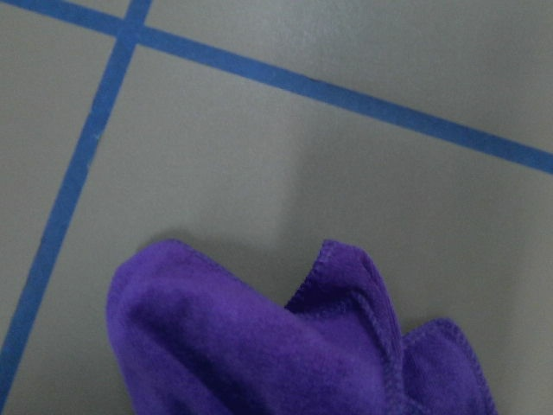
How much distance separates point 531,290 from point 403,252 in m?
0.065

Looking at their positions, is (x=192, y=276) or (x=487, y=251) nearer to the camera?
(x=192, y=276)

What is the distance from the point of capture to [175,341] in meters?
0.157

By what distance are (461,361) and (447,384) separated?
13 mm

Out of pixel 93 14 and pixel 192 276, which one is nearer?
pixel 192 276

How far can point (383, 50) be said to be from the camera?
19.6 centimetres

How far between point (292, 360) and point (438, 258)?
87mm

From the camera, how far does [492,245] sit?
192 mm

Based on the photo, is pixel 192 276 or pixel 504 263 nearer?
pixel 192 276

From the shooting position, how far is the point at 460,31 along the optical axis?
7.81 inches

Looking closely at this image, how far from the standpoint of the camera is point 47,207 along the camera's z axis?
0.185m

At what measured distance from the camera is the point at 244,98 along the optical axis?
0.192m

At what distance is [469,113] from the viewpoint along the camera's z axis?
196mm

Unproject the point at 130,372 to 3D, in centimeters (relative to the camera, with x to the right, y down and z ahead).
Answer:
(-6.1, 6.9, 16.5)

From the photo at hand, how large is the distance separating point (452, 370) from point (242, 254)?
0.109 m

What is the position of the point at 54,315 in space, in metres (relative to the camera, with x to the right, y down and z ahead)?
(-0.102, 0.050, 0.182)

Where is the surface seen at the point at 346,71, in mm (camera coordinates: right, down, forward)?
(33, -66, 195)

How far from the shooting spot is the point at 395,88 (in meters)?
0.195

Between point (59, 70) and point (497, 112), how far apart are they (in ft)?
0.697

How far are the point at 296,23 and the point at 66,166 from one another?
0.423 feet

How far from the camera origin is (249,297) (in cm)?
16.2
